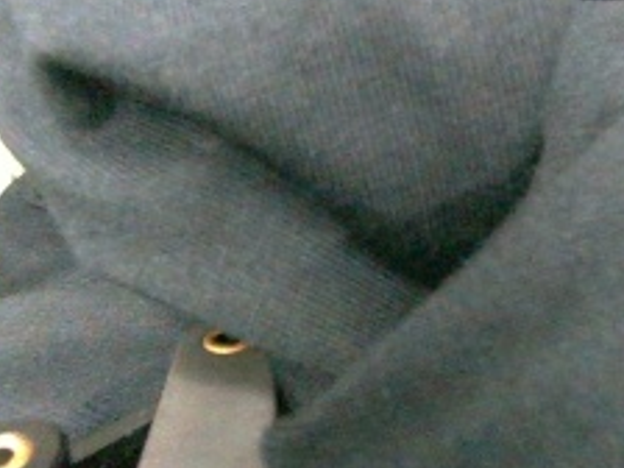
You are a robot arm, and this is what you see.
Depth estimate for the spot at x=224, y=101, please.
2.7 inches
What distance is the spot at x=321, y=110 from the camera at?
2.7 inches
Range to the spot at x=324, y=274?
2.9 inches
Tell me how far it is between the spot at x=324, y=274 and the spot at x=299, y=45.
1.1 inches
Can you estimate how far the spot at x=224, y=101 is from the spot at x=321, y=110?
0.4 inches
